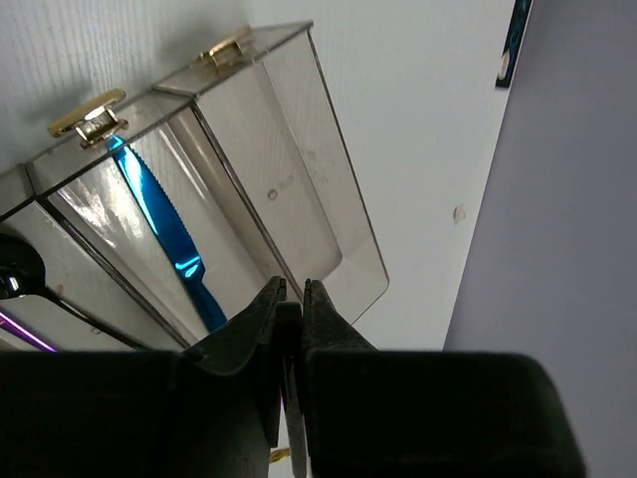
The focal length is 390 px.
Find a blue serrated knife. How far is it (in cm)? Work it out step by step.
Location: (164, 221)
Edge pixels: (156, 236), (181, 222)
Size in the image = √((181 − 156)² + (236 − 222)²) = 29 px
Physical size ≈ 1.9 cm
Depth = focal length × physical size ÷ size in the image = 390 × 1.9 ÷ 29 = 25.6 cm
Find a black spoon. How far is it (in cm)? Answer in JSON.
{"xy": [23, 269], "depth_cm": 20.5}
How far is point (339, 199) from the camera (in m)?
0.315
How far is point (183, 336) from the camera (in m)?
0.303
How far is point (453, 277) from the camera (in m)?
0.557
